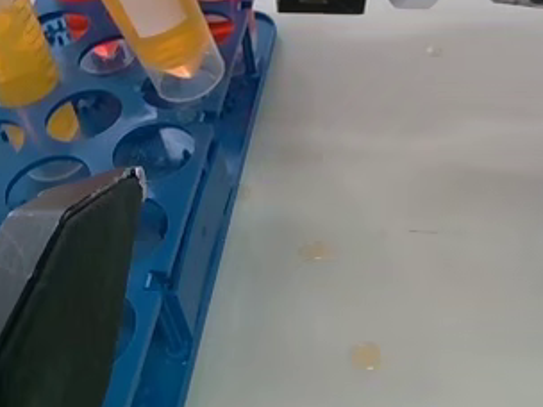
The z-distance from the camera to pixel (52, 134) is 26.1 centimetres.
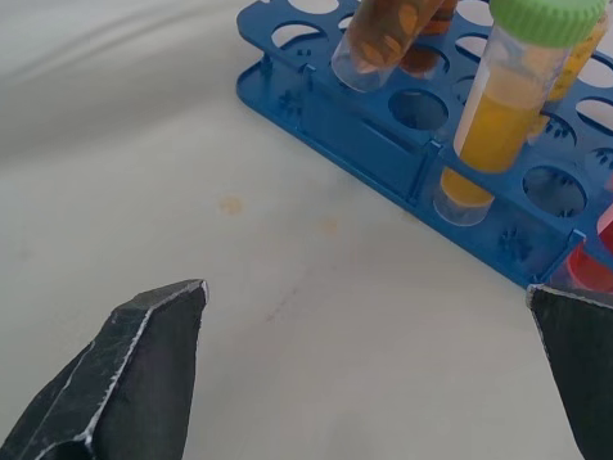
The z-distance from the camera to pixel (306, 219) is 25.5 centimetres.
